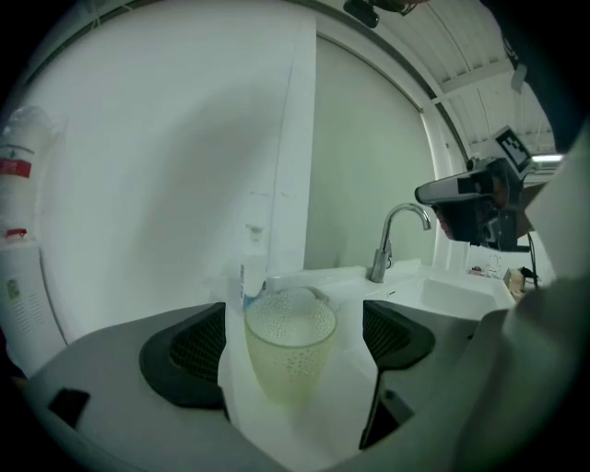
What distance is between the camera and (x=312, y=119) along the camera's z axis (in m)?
0.350

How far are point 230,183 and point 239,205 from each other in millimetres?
54

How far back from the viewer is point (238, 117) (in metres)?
0.278

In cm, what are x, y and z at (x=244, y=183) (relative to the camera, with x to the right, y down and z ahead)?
(-11.9, -11.8, 30.1)

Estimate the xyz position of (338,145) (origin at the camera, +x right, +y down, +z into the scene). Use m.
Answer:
(0.193, -0.408, 0.555)

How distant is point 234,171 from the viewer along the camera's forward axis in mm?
290

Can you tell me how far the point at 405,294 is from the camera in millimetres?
403

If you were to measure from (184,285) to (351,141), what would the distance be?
0.846 m

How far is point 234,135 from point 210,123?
7.3 centimetres

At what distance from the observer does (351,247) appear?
600mm

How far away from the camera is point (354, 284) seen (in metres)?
0.391

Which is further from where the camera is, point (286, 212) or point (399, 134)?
point (399, 134)

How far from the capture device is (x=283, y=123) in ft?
1.055

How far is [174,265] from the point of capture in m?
0.252

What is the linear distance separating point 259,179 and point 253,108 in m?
0.212

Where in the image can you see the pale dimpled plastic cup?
(289,346)

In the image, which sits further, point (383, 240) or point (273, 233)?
point (383, 240)
